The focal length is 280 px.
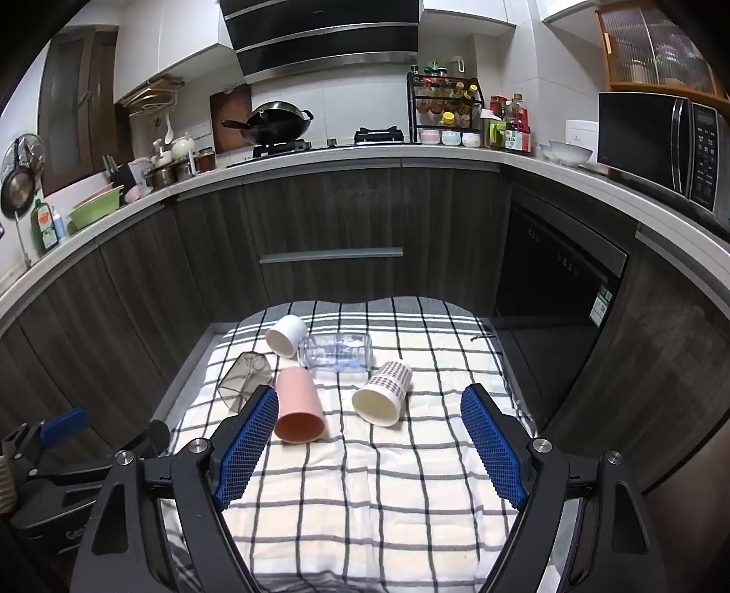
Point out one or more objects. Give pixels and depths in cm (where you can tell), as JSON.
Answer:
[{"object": "patterned paper cup", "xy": [383, 392], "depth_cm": 36.7}, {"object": "microwave", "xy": [662, 142]}, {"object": "small table", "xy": [449, 365], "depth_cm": 49.0}, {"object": "smoky square cup", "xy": [244, 379], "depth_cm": 40.1}, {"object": "counter", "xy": [320, 153], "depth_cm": 83.0}, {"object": "clear printed glass", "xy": [336, 351]}]

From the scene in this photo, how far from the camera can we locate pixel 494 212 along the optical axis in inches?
36.79

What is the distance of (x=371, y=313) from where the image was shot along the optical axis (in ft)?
2.087

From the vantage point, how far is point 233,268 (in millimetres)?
1128

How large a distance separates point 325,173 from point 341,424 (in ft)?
2.727

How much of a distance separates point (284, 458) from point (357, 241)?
849 millimetres

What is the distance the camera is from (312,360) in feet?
1.530

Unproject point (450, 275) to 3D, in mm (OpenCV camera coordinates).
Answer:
(329, -156, 1104)

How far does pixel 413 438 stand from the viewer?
0.376m

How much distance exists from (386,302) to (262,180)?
0.683m

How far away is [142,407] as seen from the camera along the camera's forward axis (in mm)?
768

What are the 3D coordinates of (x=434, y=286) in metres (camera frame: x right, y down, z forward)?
(0.269, -0.114, 1.140)

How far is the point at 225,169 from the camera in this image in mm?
854

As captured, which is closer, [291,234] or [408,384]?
[408,384]

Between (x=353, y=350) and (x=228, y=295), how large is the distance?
999mm

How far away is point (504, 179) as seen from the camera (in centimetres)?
85.2

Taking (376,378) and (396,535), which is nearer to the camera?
(396,535)

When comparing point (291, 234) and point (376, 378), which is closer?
point (376, 378)
